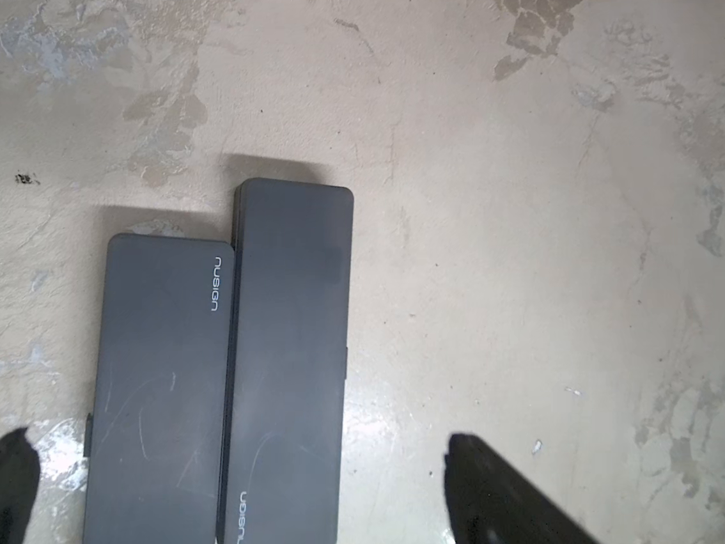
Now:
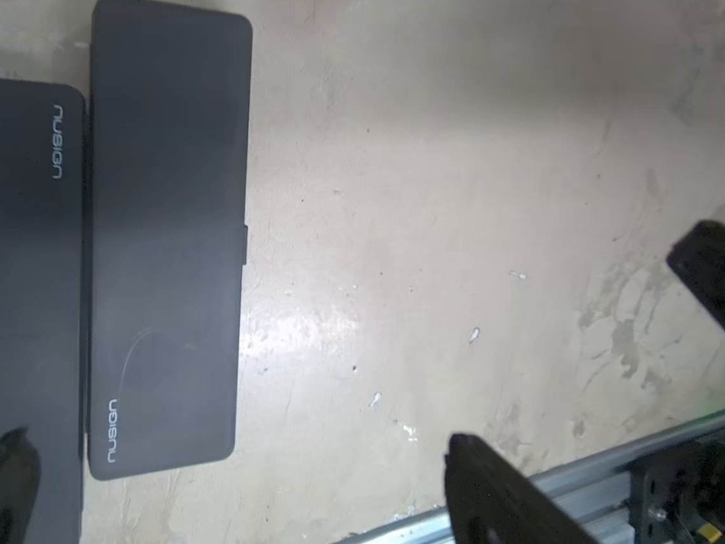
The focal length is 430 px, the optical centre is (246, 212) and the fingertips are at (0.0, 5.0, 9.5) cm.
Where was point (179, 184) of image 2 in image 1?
[299, 315]
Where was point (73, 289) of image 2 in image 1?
[219, 398]
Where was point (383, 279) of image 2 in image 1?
[453, 392]
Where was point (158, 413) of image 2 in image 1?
[278, 506]
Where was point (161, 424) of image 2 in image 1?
[280, 516]
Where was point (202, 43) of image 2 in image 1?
[317, 210]
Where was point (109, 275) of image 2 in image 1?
[246, 387]
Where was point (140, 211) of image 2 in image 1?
[270, 337]
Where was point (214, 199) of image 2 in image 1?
[323, 327]
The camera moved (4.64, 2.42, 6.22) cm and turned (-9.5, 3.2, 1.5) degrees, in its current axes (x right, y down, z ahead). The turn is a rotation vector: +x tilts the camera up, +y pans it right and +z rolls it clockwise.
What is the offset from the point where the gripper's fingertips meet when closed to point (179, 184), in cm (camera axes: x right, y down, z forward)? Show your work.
In image 1: (299, 315)
Lens distortion: small
Corrected for the turn = (299, 315) rotated by (9.5, -3.2, -1.5) degrees = (275, 240)
Disparity in x = 275 - 179 = 96 px
Pixels from centre = 275 - 246 = 29 px
Depth = (focal length * move right - pixels from centre * move ahead) / disparity = (430 * 4.64 - 29 * 6.22) / 96 = (1995.2 - 180.38) / 96 = 1814.82 / 96 = 18.9 cm
Right of the camera = (x - centre x) * depth / focal length = (179 - 246) * 18.9 / 430 = -2.9 cm
Down from the camera = (y - centre y) * depth / focal length = (184 - 212) * 18.9 / 430 = -1.2 cm
From the fingertips = (right, down, depth) - fingertips = (-2.9, -1.2, 18.9) - (0.0, 5.0, 9.5) = (-2.9, -6.2, 9.4) cm
Between the fingers? no
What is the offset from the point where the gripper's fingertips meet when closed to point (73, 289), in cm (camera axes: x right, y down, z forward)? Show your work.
In image 1: (219, 398)
Lens distortion: small
Corrected for the turn = (219, 398) rotated by (9.5, -3.2, -1.5) degrees = (201, 320)
Disparity in x = 201 - 73 = 128 px
Pixels from centre = 201 - 246 = -45 px
Depth = (focal length * move right - pixels from centre * move ahead) / disparity = (430 * 4.64 - (-45) * 6.22) / 128 = (1995.2 - (-279.9)) / 128 = 2275.1 / 128 = 17.8 cm
Right of the camera ≈ -7.1 cm
Down from the camera ≈ 3.0 cm
From the fingertips = (right, down, depth) - fingertips = (-7.1, 3.0, 17.8) - (0.0, 5.0, 9.5) = (-7.1, -2.0, 8.3) cm
Between the fingers? no
